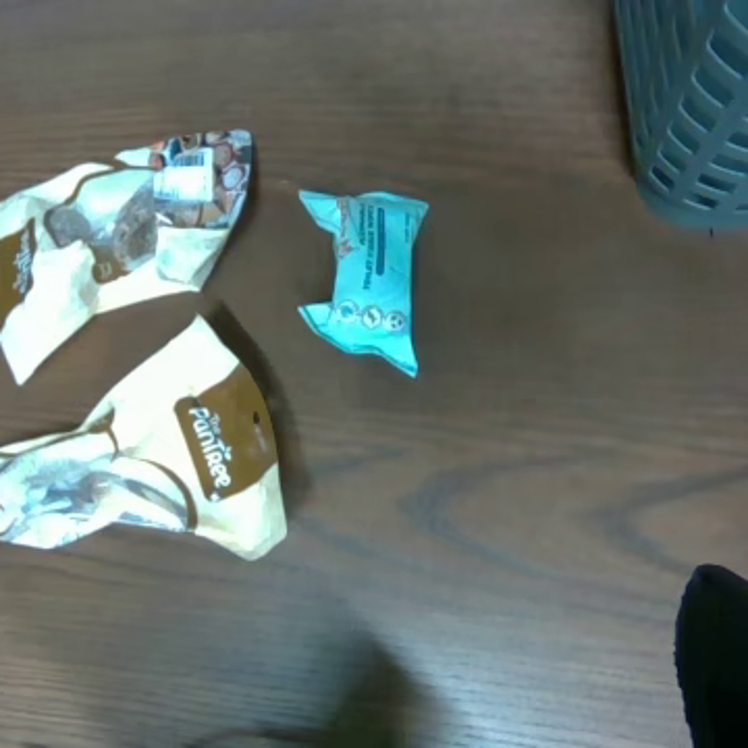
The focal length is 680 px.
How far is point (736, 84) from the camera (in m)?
0.275
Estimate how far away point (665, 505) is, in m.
0.389
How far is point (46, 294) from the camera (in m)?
0.461
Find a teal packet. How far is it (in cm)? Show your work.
Location: (364, 321)
Edges: (353, 354), (363, 197)
Span in pixels = sqrt((363 - 353)^2 + (354 - 197)^2) = 157 px
Physical span: about 10.2 cm
Distance from the camera = focal length * physical span / span in pixels = 680 * 10.2 / 157 = 44.2 cm
